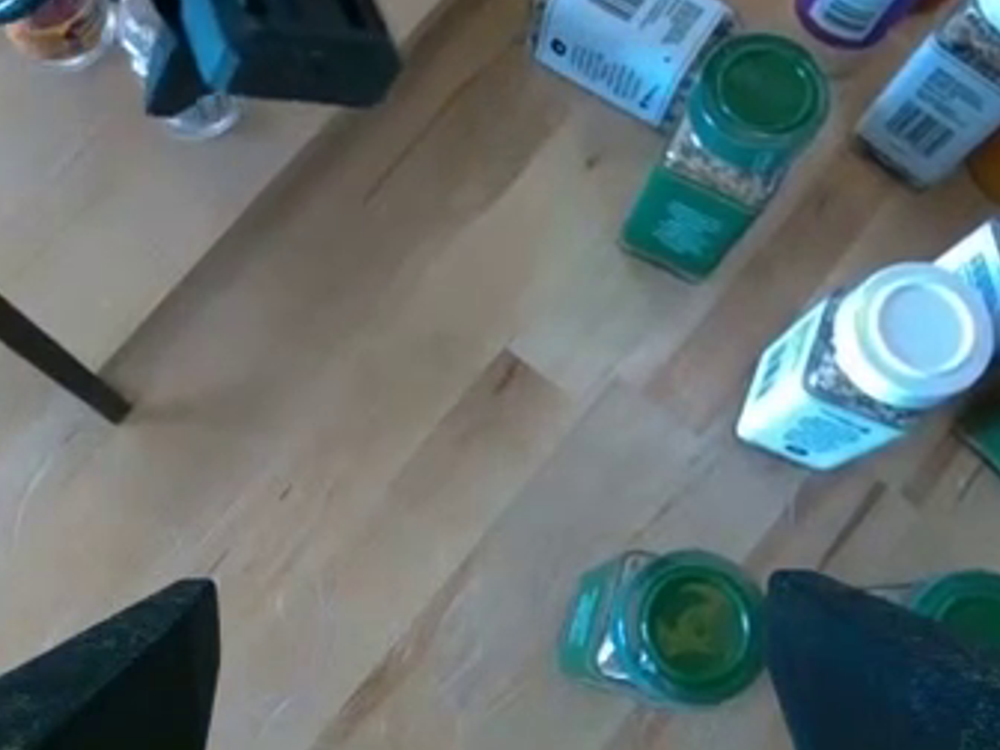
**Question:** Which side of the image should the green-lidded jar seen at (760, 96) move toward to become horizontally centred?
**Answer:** left

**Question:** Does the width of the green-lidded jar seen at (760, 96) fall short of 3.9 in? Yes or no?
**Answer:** yes

